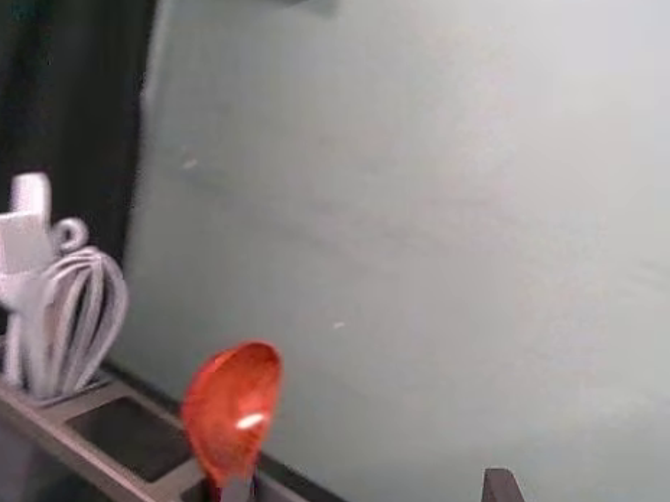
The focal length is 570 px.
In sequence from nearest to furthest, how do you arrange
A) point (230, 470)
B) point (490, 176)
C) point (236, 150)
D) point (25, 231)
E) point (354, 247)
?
point (230, 470), point (25, 231), point (490, 176), point (354, 247), point (236, 150)

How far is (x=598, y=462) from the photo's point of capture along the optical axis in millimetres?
729

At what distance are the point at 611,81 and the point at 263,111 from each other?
465 mm

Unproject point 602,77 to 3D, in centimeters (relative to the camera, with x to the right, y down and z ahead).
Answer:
(31.3, -20.4, 67.6)

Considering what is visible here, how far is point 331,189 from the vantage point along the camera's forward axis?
82.7cm

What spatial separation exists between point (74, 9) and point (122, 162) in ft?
0.730

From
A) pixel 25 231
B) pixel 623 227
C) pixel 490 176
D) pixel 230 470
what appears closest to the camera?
pixel 230 470

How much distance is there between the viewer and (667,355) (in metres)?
0.683

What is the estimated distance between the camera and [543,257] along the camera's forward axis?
72.6 cm

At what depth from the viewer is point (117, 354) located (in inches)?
40.66

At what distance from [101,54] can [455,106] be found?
0.521 meters

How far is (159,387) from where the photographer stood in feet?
3.298

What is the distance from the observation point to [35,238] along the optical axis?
0.997 feet

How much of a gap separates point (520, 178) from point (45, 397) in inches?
23.66

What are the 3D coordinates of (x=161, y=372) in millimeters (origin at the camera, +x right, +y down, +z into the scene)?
(-310, 218, 1000)

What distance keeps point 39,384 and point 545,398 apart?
2.090 feet

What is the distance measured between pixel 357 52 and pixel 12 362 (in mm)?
613

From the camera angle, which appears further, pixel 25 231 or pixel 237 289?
pixel 237 289

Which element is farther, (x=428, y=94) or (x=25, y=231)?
(x=428, y=94)

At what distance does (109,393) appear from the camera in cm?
31.7

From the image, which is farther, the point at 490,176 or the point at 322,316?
the point at 322,316

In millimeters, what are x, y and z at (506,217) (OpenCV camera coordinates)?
(220, -43, 737)

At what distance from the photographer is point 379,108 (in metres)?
0.784
